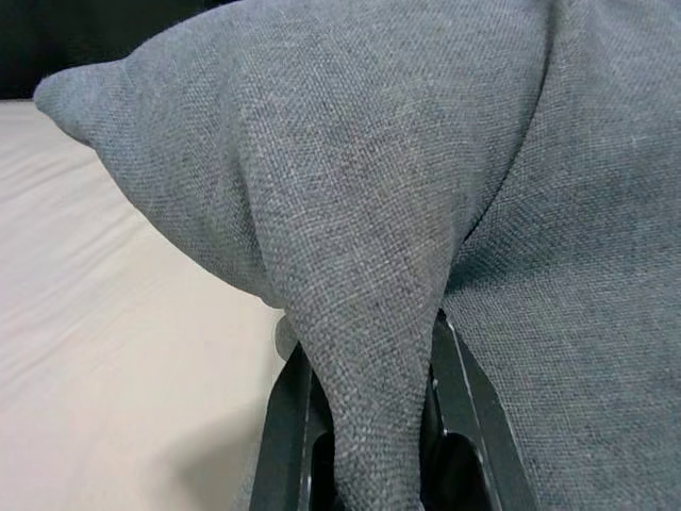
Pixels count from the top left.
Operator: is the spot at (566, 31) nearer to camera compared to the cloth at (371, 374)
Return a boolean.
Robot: false
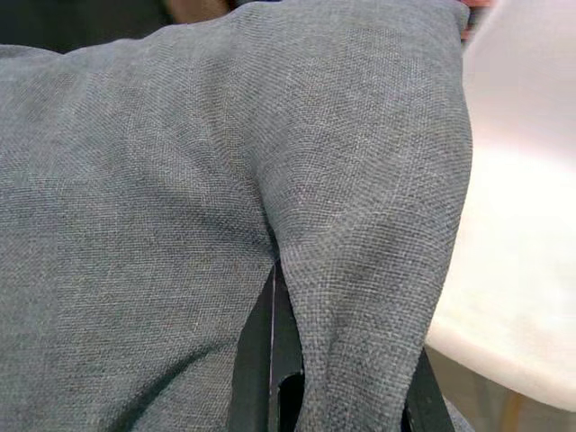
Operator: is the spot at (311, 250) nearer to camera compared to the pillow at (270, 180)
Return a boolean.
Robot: true
